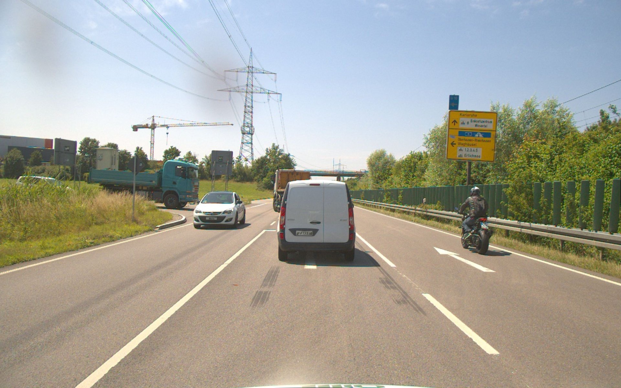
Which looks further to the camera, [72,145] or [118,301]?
[72,145]

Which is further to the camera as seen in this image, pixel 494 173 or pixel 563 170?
pixel 494 173

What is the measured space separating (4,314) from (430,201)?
25.9m

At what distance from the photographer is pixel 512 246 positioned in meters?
16.1

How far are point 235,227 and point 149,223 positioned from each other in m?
3.56

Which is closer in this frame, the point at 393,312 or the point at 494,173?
the point at 393,312

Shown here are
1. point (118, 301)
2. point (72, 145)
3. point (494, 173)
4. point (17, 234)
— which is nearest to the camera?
point (118, 301)

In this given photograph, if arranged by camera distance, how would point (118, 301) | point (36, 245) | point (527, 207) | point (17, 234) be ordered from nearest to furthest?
1. point (118, 301)
2. point (36, 245)
3. point (17, 234)
4. point (527, 207)

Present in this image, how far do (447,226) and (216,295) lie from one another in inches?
689

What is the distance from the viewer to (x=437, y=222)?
2586 centimetres

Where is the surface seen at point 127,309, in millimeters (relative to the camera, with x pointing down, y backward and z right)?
(1437, -6641, -2385)

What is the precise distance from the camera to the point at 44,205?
17322 mm

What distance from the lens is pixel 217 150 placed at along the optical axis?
187 ft

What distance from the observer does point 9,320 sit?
20.0ft

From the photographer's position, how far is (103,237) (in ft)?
52.9

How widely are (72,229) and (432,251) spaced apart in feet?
39.5

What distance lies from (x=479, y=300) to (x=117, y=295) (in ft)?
17.3

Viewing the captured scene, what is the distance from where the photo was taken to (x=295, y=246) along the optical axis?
11.2 meters

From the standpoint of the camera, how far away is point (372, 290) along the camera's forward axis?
8.30 meters

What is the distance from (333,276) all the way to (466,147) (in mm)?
19695

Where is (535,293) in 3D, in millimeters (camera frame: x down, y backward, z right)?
(1542, -8270, 3483)

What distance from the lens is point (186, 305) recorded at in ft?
23.3

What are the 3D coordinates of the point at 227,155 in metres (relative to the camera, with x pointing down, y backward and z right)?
(-3.74, -57.06, -9.60)
